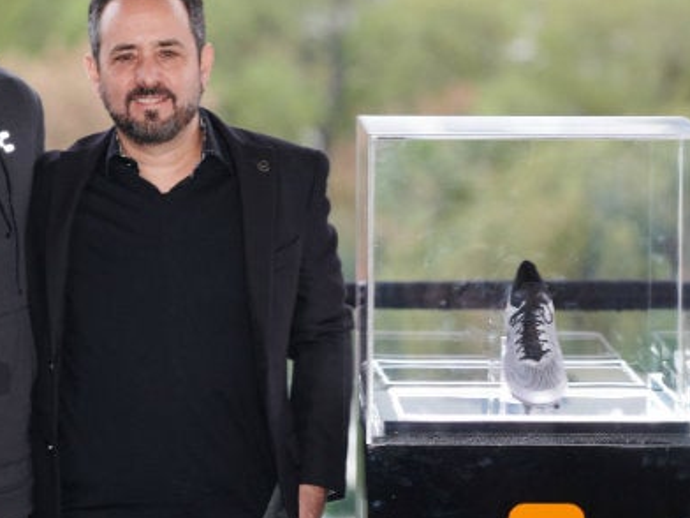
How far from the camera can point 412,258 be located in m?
2.60

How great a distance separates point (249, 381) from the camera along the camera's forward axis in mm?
2361

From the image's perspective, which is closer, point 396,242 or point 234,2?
point 396,242

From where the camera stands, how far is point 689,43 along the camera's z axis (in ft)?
77.7

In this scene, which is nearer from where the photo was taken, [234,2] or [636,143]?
[636,143]

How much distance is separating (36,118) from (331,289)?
460mm

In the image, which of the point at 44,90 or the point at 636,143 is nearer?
the point at 636,143

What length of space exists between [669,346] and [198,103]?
727 mm

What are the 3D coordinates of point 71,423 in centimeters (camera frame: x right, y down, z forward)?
(-34, 21, 235)

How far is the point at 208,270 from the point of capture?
2.34 m

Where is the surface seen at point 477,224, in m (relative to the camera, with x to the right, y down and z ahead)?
(0.18, -0.05, 2.57)

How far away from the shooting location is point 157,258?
7.63 feet

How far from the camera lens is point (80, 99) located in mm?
19897

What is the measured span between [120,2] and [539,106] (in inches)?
819

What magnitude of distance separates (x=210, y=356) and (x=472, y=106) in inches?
821

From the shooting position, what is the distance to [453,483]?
7.92 ft

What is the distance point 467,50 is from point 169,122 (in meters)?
21.1

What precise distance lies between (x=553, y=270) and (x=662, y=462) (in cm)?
36

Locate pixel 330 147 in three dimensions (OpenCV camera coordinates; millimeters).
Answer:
(-185, -1373, 23171)

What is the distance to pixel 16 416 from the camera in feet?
7.76

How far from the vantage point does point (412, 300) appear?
264 centimetres
